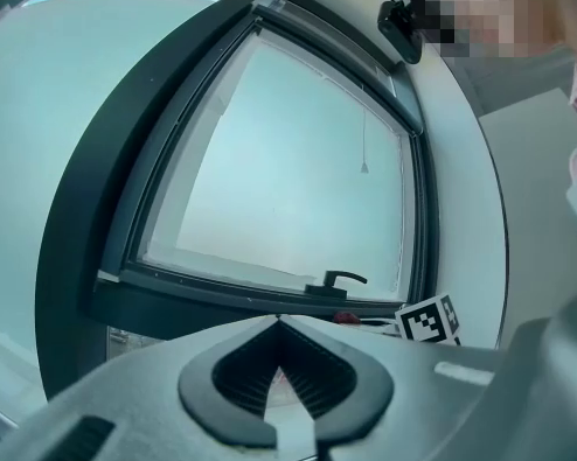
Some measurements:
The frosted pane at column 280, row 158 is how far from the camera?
Approximately 40.5 centimetres.
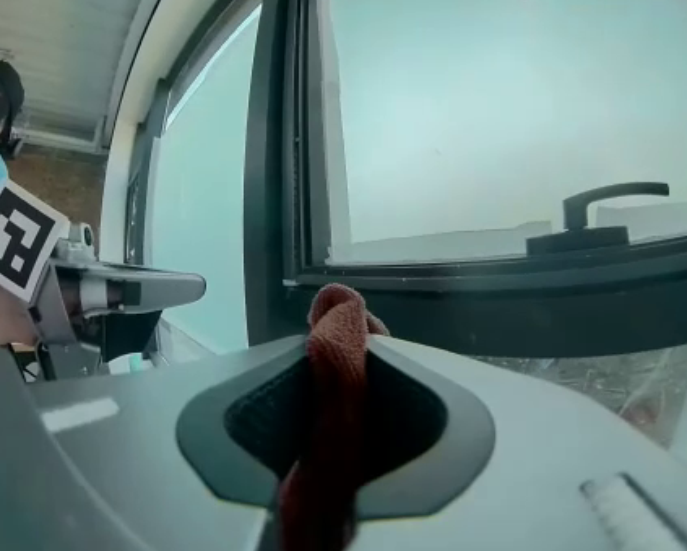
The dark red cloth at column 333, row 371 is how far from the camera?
Approximately 8.9 centimetres.
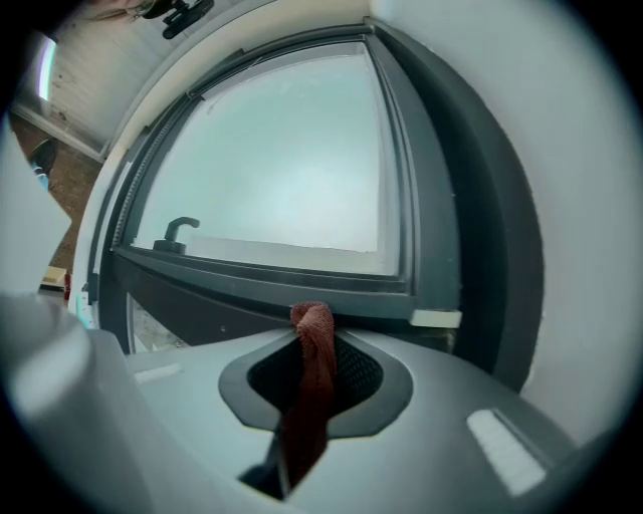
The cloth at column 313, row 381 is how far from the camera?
Approximately 7.9 centimetres.
